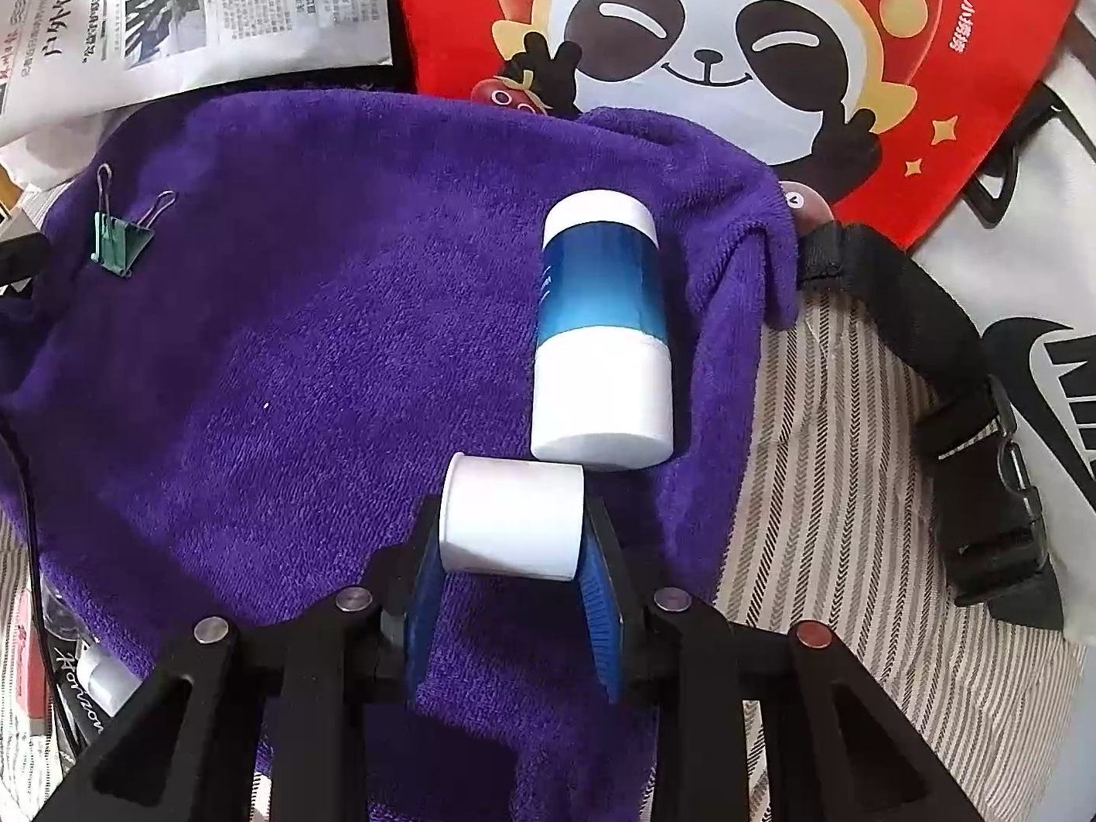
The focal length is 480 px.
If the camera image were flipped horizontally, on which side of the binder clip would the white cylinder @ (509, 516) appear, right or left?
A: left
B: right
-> A
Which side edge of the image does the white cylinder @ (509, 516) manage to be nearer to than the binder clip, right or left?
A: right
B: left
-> A
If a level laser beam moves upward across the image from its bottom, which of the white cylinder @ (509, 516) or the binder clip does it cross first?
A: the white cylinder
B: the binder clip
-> A
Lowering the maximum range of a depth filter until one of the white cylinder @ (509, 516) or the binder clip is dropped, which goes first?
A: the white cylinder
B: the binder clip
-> B
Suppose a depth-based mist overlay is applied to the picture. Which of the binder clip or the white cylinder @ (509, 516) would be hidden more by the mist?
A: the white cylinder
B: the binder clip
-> B
